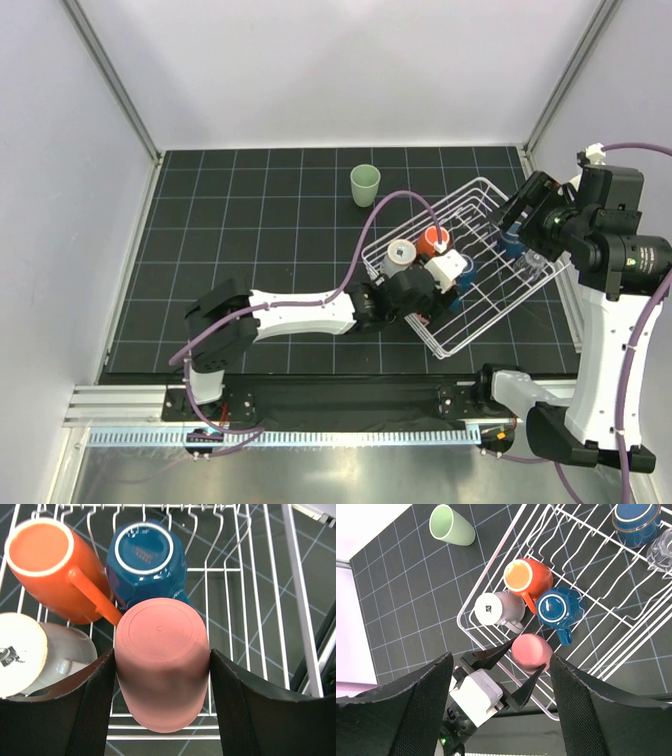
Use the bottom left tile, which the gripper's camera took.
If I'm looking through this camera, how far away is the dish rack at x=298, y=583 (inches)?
7.2in.
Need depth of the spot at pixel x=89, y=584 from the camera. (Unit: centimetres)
18.6cm.
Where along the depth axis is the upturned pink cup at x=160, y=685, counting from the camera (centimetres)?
11.5cm.
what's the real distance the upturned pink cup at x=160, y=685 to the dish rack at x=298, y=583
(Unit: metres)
0.156m.
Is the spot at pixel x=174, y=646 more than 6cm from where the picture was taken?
Yes.
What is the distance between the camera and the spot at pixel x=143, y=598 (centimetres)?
17.8cm.
